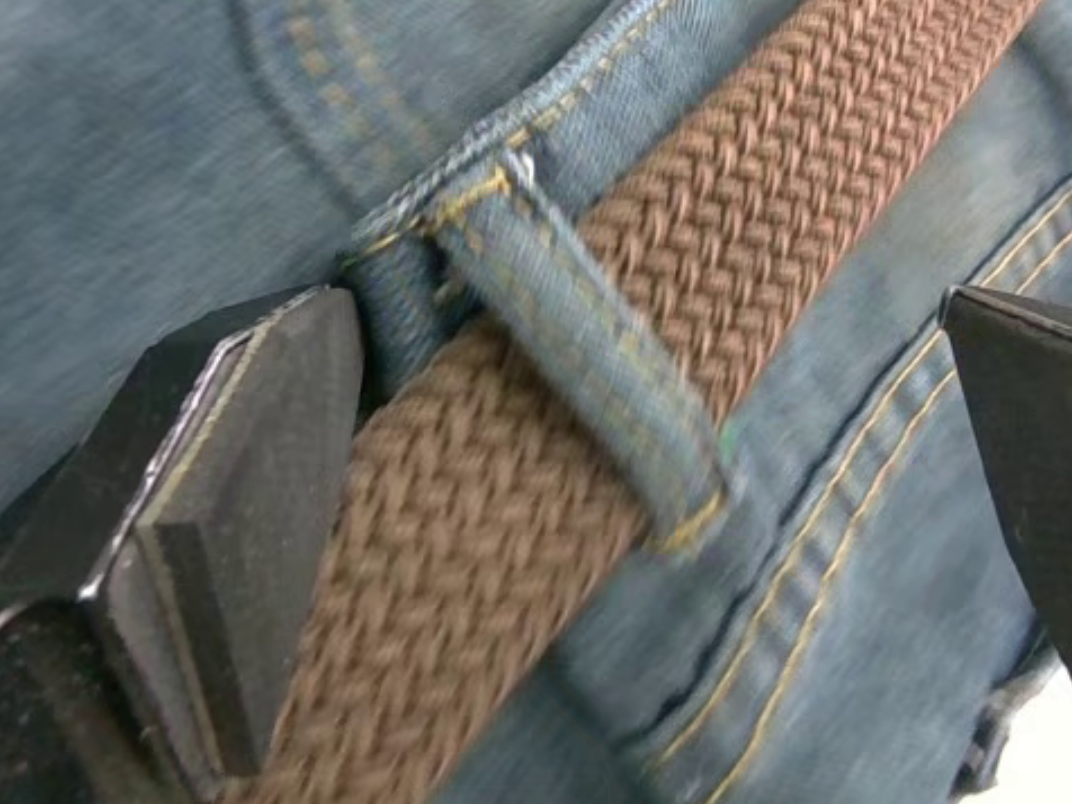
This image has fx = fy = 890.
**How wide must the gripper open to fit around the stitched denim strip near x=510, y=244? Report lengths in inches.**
Roughly 0.5 inches

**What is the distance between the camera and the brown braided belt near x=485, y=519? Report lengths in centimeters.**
Roughly 9.2 centimeters

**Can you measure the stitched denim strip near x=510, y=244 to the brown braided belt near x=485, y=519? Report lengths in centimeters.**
Roughly 2.9 centimeters

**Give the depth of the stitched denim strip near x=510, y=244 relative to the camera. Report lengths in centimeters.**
Roughly 9.6 centimeters

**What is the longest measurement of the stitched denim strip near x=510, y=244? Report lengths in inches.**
Roughly 2.0 inches

